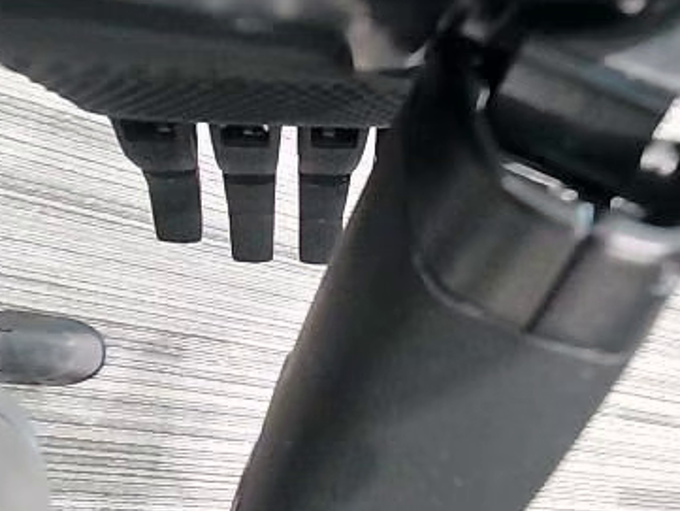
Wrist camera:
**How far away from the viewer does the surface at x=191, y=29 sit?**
2.1 inches

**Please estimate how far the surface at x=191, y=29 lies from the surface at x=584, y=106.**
1.4 inches

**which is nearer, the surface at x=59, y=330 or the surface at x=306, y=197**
the surface at x=306, y=197

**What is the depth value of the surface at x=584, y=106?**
2.1 inches

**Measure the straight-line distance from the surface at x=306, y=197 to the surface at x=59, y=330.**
18.2 inches

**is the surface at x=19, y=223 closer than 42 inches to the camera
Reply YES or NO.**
YES

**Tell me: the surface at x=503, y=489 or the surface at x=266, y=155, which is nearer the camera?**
the surface at x=503, y=489

